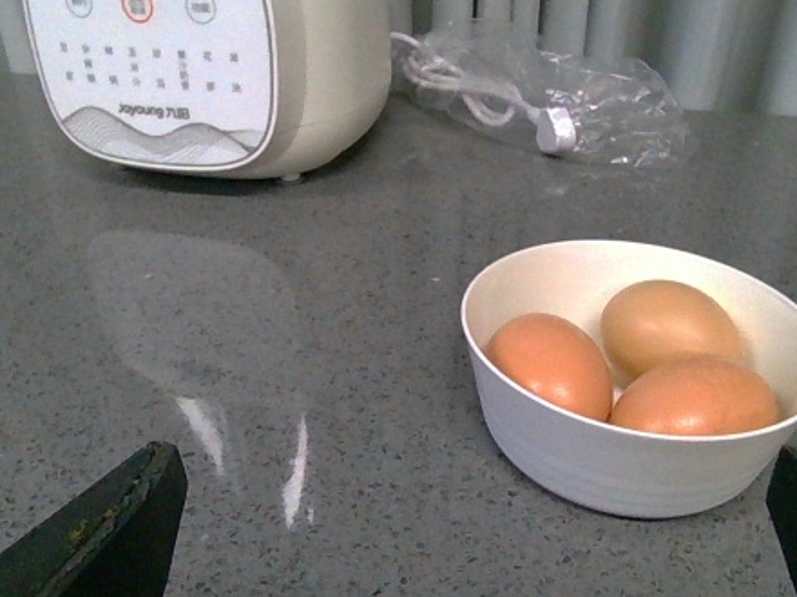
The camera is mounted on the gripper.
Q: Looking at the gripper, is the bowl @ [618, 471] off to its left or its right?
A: right
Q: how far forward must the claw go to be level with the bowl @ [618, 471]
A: around 80 mm
